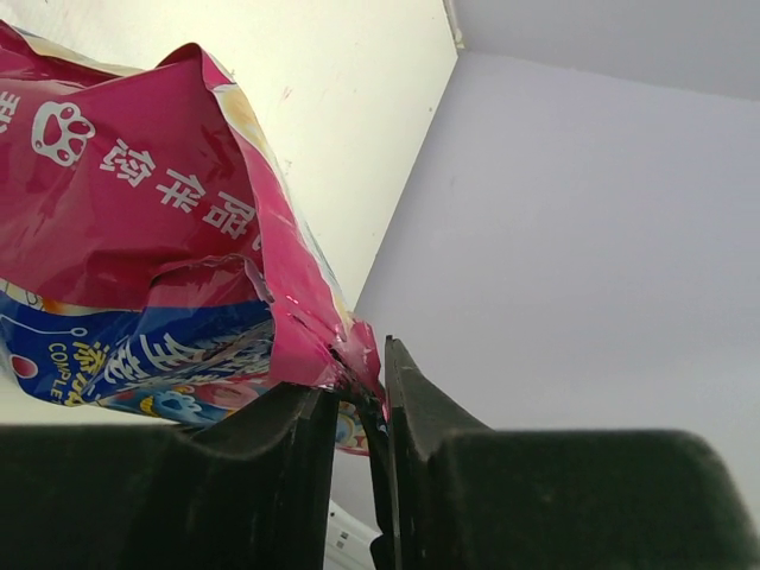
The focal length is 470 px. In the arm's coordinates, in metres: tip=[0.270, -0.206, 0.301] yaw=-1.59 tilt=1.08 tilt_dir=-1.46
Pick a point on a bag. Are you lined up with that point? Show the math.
Bag: at (170, 290)
Where the gripper would land if lowered straight down: left of the picture
Offset right in the picture ≈ -0.018 m, after correcting for the viewing angle (in raw pixels, the point is right of the landing spot)
Offset up in the picture ≈ 0.017 m
Picture right, in the arm's axes = (cos(yaw), sin(yaw)) = (cos(-1.59), sin(-1.59)) = (-0.019, -1.000)
Picture up, in the arm's axes = (-sin(yaw), cos(yaw)) = (1.000, -0.019)
Move = offset right · picture right + offset up · picture up = -0.018 · (-0.019, -1.000) + 0.017 · (1.000, -0.019) = (0.017, 0.018) m
New position = tip + move = (0.270, -0.206) + (0.017, 0.018) = (0.287, -0.188) m
Length of the move = √(0.017² + 0.018²) = 0.025 m
Lined up (within 0.02 m)? 0.025 ≥ 0.02, so no
